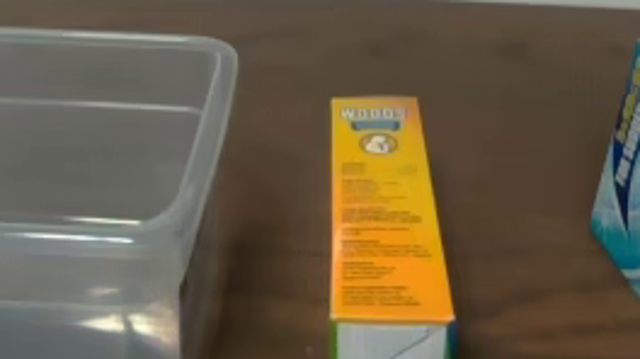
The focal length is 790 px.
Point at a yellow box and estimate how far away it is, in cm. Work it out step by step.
Pixel: (389, 294)
Endpoints: (333, 261), (444, 261)
Size in the image = 444 - 333 = 111 px
Real size ≈ 3.9 cm
Distance = focal length · real size / size in the image = 790 · 3.9 / 111 = 27.8 cm
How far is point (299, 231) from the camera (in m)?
0.375
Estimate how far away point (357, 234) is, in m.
0.287
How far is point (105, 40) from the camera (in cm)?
32.8
